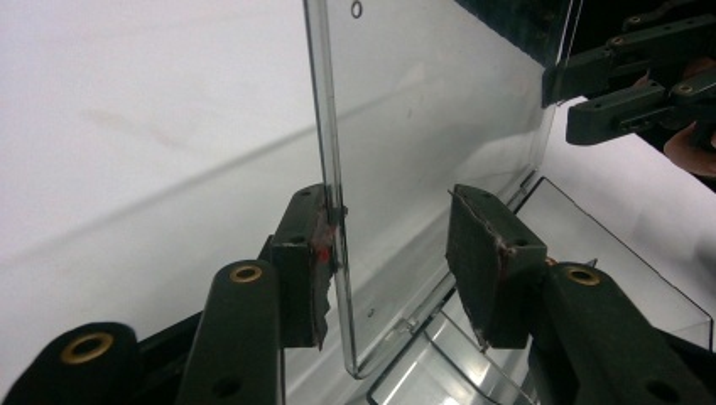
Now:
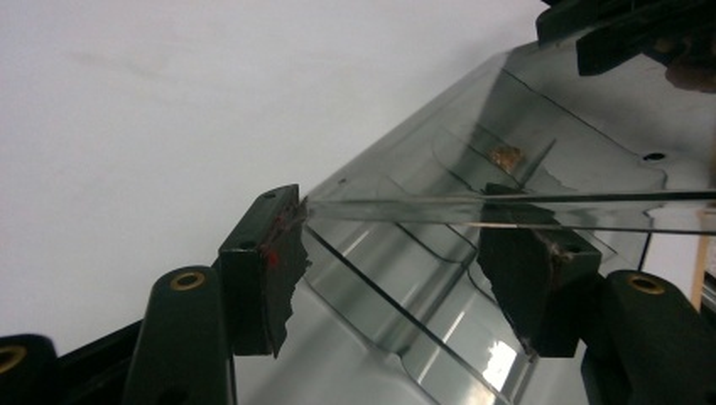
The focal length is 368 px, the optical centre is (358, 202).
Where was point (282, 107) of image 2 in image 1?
hidden
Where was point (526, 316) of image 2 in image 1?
on the gripper
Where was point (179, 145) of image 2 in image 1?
[207, 239]
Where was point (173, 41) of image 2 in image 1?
[202, 102]
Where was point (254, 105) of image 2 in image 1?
[288, 189]
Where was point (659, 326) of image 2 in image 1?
on the gripper
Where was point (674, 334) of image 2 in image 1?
on the gripper
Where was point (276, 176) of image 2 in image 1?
hidden
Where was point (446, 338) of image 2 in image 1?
out of view
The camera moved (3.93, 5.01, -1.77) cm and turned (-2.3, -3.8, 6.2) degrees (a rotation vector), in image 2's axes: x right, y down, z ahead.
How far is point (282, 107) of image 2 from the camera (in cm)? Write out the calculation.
In image 1: hidden, so can't triangulate
Estimated depth ≈ 24.1 cm
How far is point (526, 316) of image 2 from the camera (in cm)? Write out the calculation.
In image 1: it moves with the camera, so can't triangulate
Estimated depth ≈ 7.8 cm
